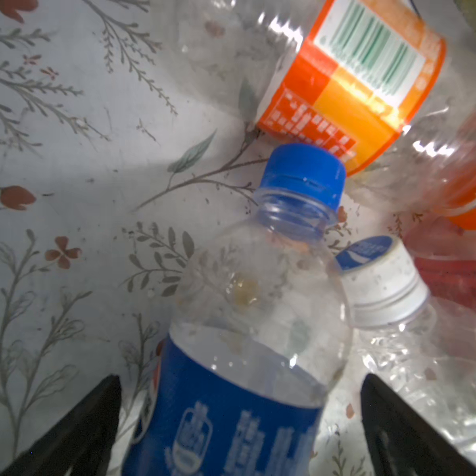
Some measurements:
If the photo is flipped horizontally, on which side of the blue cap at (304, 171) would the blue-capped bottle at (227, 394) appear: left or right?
right
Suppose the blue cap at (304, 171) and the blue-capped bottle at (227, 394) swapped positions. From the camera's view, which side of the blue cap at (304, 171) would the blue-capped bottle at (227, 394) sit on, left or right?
right
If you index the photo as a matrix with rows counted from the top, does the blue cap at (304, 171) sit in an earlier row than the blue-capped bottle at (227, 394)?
yes
